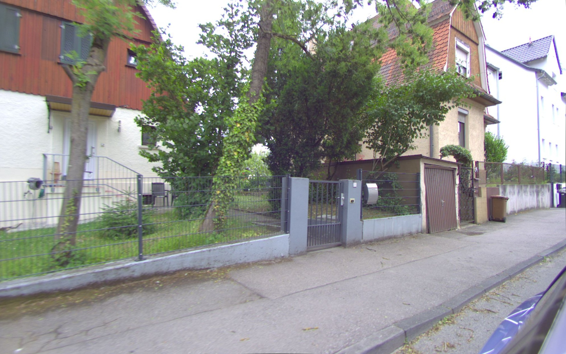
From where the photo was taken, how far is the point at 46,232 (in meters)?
6.13

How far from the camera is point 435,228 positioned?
323 inches

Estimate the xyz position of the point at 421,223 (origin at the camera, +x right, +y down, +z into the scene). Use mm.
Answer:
(3875, 1302, 7961)

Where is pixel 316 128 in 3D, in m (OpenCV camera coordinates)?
(0.98, -1.15, 7.72)

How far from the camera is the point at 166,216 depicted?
731 centimetres

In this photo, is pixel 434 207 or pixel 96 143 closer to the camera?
pixel 434 207

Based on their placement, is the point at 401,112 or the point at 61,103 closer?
the point at 401,112

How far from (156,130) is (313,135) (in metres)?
4.34

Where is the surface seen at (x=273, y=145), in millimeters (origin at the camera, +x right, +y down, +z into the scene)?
(-175, -772, 8444)

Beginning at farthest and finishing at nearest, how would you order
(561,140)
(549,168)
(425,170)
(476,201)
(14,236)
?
(561,140) > (549,168) > (476,201) > (425,170) > (14,236)

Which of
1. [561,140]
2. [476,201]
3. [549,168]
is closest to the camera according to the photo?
[476,201]

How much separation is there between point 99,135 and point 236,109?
7503 mm

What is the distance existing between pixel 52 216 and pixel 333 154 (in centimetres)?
840

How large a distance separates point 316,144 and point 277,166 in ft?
4.19

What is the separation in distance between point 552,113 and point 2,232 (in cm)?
3075

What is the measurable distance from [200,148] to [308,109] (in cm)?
308

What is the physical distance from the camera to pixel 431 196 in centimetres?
832

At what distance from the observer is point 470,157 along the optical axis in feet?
35.4

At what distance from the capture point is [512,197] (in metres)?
12.2

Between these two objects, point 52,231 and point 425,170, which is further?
point 425,170

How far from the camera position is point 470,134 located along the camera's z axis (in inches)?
518

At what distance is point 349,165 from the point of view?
364 inches

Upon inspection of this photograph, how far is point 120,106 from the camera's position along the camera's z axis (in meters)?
10.7
